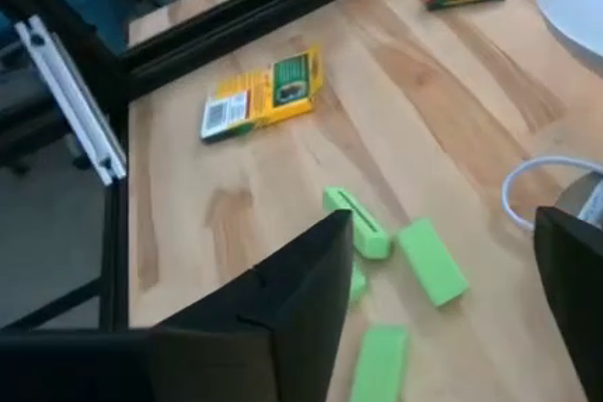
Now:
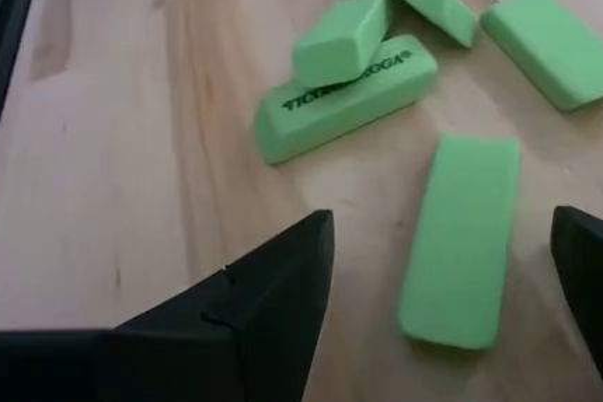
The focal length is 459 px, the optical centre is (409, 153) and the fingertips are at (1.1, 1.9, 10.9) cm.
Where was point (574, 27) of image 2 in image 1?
[439, 251]
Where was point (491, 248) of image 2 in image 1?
[387, 400]
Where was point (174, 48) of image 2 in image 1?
[221, 262]
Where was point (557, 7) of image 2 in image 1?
[432, 235]
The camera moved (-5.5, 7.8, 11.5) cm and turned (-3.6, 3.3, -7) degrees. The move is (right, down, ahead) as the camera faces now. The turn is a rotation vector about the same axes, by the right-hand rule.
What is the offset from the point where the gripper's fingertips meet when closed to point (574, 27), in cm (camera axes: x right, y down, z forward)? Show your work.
Match in image 1: (439, 251)
Lens distortion: small
With the camera's turn undone = (439, 251) rotated by (3.6, -3.3, 7) degrees = (402, 222)
Parallax in y = 222 - 27 = 195 px
Pixels from centre = 222 - 153 = 69 px
Depth = (focal length * move down - pixels from centre * move ahead) / parallax = (459 * 7.8 - 69 * 11.5) / 195 = (3580.2 - 793.5) / 195 = 2786.7 / 195 = 14.3 cm
Right of the camera = (x - centre x) * depth / focal length = (574 - 409) * 14.3 / 459 = 5.1 cm
Down from the camera = (y - centre y) * depth / focal length = (27 - 153) * 14.3 / 459 = -3.9 cm
From the fingertips = (right, down, depth) - fingertips = (5.1, -3.9, 14.3) - (1.1, 1.9, 10.9) = (4.0, -5.8, 3.4) cm
Would closing now pinch that exact spot? no
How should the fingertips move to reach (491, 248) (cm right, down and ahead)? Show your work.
Match in image 1: (387, 400)
Lens distortion: small
With the camera's turn undone = (387, 400) rotated by (3.6, -3.3, 7) degrees = (334, 359)
Parallax in x = 334 - 491 = -157 px
Pixels from centre = 334 - 409 = -75 px
Depth = (focal length * move right - pixels from centre * move ahead) / parallax = (459 * (-5.5) - (-75) * 11.5) / (-157) = (-2524.5 - (-862.5)) / (-157) = -1662 / (-157) = 10.6 cm
Right of the camera = (x - centre x) * depth / focal length = (491 - 409) * 10.6 / 459 = 1.9 cm
Down from the camera = (y - centre y) * depth / focal length = (248 - 153) * 10.6 / 459 = 2.2 cm
From the fingertips = (right, down, depth) - fingertips = (1.9, 2.2, 10.6) - (1.1, 1.9, 10.9) = (0.8, 0.3, -0.3) cm
Would closing now pinch that exact spot? yes
